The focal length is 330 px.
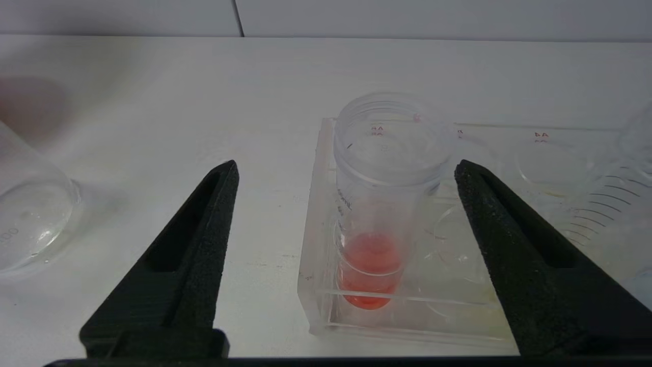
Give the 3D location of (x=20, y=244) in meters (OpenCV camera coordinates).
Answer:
(-0.194, 0.041, 0.209)

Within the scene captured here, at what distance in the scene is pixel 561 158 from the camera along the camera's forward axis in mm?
227

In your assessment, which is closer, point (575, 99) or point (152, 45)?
point (575, 99)

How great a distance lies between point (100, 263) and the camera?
20.2cm

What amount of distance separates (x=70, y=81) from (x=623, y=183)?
44.5 centimetres

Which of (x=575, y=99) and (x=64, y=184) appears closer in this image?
(x=64, y=184)

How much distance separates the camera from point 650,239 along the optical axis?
0.598ft

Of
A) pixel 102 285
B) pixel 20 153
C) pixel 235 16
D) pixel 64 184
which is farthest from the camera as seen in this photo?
pixel 235 16

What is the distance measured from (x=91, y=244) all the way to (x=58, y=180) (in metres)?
0.06

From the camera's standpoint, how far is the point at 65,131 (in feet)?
0.87

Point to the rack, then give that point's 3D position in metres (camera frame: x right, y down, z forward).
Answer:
[316, 285], at (-0.004, 0.059, 0.185)

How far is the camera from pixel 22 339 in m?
0.18

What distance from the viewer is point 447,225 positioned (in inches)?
7.83

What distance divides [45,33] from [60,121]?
0.480 ft

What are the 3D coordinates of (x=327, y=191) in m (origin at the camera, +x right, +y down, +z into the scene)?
(0.003, 0.007, 0.221)

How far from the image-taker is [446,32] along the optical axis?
30.2cm

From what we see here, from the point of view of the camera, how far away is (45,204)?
22.3 cm

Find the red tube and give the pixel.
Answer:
(379, 204)

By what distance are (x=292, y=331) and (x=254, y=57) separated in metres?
0.24
